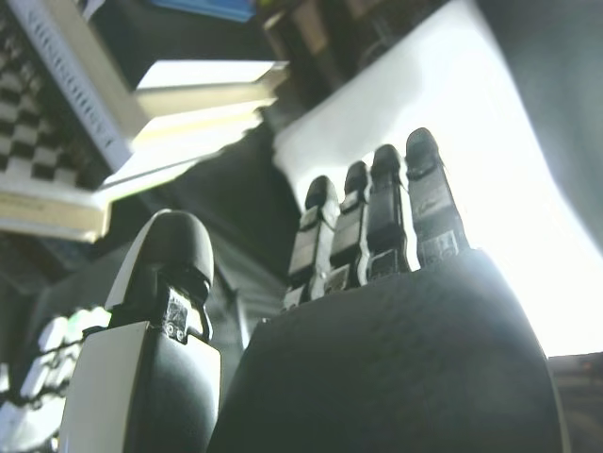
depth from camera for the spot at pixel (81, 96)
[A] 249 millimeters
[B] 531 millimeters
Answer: [A] 249 millimeters
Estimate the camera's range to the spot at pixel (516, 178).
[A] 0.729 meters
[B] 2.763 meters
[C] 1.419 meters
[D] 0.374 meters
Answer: [A] 0.729 meters
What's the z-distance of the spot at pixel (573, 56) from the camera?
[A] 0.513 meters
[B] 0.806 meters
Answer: [A] 0.513 meters
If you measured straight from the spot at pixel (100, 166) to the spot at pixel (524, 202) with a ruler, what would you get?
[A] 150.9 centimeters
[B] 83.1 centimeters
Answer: [B] 83.1 centimeters
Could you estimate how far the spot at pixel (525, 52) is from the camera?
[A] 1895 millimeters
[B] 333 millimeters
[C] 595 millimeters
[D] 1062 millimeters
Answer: [C] 595 millimeters
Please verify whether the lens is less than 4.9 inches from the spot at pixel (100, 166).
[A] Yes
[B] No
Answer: [B] No
